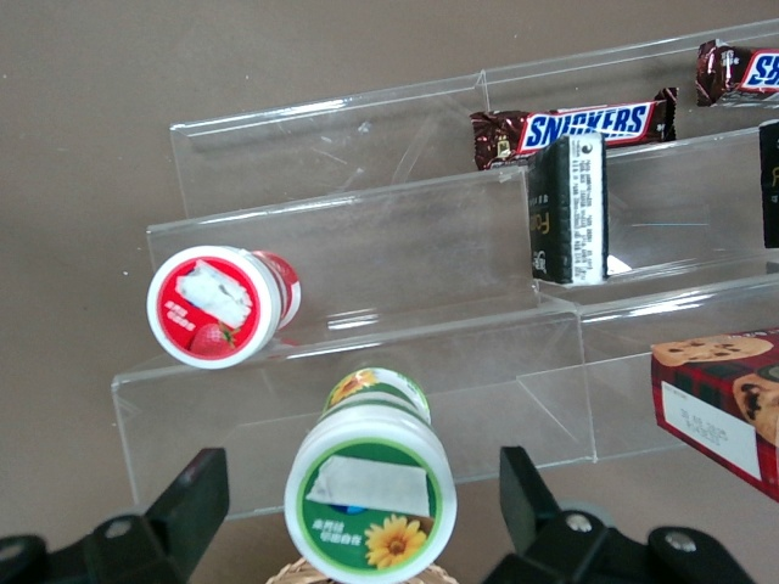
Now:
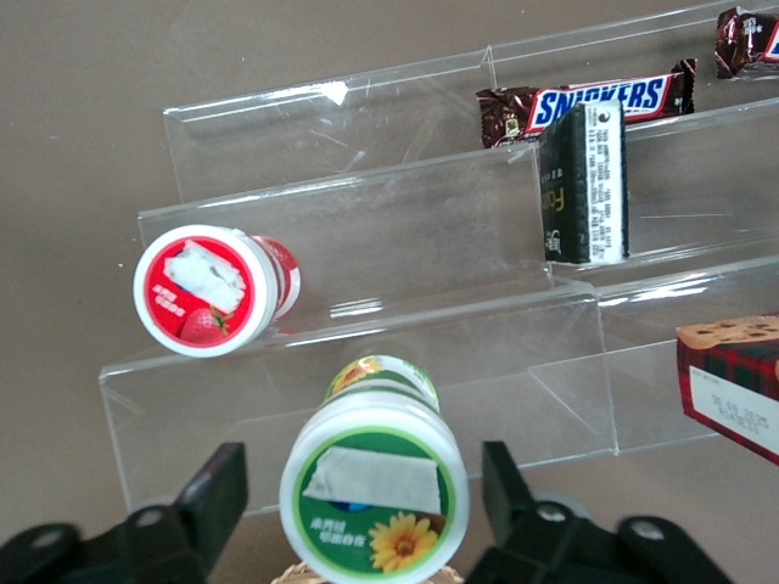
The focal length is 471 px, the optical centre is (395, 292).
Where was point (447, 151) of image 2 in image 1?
[441, 169]
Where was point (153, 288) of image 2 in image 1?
[166, 304]
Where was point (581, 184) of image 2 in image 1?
[565, 210]
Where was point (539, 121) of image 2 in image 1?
[529, 143]
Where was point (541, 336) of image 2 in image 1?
[525, 351]
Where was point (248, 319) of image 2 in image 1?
[254, 334]
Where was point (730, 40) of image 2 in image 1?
[710, 70]
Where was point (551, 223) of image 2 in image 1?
[538, 244]
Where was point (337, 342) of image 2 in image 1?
[336, 354]
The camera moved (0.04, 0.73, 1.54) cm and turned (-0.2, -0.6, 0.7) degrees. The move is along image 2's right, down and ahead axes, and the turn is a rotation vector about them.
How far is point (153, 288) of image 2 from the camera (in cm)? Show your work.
Match in image 1: (166, 304)
Lens distortion: small
Without the rotation = (166, 304) rotated by (0.2, 0.6, -0.7) degrees = (172, 305)
Disparity in x = 172 − 153 = 19 px
Pixels from centre = 172 − 395 = -223 px
Depth = (focal length × move right − pixels from centre × move ahead) / disparity = (471 × 0.04 − (-223) × 1.54) / 19 = (18.84 − (-343.42)) / 19 = 362.26 / 19 = 19.1 cm
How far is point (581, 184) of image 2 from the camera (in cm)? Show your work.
Match in image 1: (565, 210)
Lens distortion: small
Without the rotation = (565, 210) rotated by (0.2, 0.6, -0.7) degrees = (570, 206)
Disparity in y = 206 − 184 = 22 px
Pixels from centre = 206 − 292 = -86 px
Depth = (focal length × move down − pixels from centre × move ahead) / disparity = (471 × 0.73 − (-86) × 1.54) / 22 = (343.83 − (-132.44)) / 22 = 476.27 / 22 = 21.6 cm
